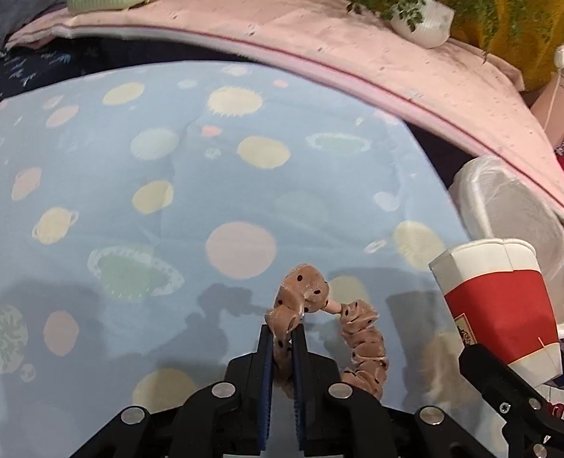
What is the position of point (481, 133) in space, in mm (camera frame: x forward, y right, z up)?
(343, 285, 144)

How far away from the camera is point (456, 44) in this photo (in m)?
0.710

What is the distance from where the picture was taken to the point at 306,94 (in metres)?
0.344

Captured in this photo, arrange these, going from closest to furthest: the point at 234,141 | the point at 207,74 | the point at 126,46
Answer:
the point at 234,141
the point at 207,74
the point at 126,46

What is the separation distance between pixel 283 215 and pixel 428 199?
15.5 cm

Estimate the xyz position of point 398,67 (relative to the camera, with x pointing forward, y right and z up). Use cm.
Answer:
(40.5, 18.6, 26.6)

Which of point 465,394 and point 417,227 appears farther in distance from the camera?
point 417,227

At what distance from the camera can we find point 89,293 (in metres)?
0.165

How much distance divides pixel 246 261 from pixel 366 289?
0.285ft

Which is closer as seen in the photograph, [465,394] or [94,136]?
[465,394]

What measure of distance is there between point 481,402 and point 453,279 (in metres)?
0.127

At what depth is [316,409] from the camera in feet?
0.215

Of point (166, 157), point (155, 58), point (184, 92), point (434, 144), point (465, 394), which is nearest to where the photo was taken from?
point (465, 394)

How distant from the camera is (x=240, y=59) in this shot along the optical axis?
37.9cm

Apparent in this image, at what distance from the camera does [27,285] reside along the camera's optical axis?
0.155m

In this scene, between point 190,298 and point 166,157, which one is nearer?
point 190,298

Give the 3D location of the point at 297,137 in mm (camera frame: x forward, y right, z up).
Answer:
(287, 15, 92)

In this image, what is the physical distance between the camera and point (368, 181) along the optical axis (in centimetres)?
26.8

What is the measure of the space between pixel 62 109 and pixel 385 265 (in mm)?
399

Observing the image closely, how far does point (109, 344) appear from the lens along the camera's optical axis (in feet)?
0.491

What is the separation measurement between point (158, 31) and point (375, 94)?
35.2 cm

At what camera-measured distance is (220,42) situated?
36.7 centimetres

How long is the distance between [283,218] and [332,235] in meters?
0.040
